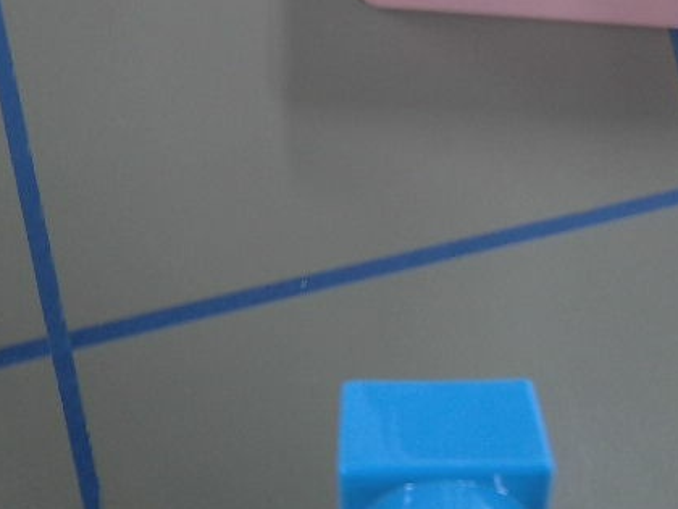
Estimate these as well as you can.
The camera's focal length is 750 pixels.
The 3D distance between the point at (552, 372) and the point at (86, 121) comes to 29.8cm.
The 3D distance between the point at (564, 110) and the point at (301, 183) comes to 16.9cm.
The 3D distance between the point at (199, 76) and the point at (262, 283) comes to 11.8cm.
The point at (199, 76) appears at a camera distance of 41.1cm.
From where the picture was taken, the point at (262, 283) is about 41.4cm away.
